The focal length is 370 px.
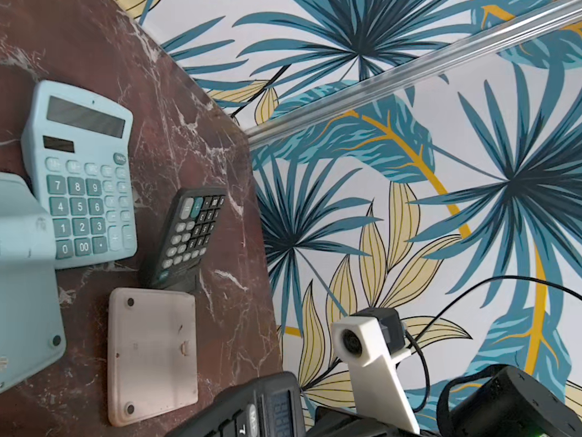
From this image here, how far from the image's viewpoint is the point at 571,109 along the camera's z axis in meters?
0.788

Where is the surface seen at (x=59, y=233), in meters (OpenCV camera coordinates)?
(-0.192, 0.011, 0.273)

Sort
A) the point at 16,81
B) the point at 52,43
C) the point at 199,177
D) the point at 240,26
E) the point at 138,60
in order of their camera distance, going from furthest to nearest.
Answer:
1. the point at 240,26
2. the point at 199,177
3. the point at 138,60
4. the point at 52,43
5. the point at 16,81

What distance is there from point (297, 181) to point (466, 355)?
459 millimetres

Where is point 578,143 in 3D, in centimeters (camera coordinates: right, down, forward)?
(46.3, -11.3, 77.2)

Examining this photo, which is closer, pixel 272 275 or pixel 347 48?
pixel 347 48

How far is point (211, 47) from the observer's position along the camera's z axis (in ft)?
2.138

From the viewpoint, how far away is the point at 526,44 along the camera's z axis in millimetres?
833

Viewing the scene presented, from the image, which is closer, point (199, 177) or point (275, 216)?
point (199, 177)

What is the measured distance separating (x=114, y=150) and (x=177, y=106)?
0.238 m

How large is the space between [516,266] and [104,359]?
706 millimetres

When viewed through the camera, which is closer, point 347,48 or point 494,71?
point 347,48

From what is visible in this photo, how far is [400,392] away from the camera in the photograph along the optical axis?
11.55 inches

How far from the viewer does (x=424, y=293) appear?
784 millimetres

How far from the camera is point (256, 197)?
0.852m

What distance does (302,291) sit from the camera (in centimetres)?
85.1

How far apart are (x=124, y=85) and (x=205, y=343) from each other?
0.338m

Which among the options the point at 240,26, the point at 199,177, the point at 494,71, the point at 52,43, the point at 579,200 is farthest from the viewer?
the point at 494,71

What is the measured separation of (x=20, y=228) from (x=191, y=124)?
1.375 ft

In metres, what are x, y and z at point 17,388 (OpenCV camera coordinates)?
(-0.196, 0.115, 0.223)

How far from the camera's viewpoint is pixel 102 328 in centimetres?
31.6

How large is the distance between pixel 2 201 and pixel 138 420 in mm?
222

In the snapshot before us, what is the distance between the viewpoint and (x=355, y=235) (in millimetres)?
844
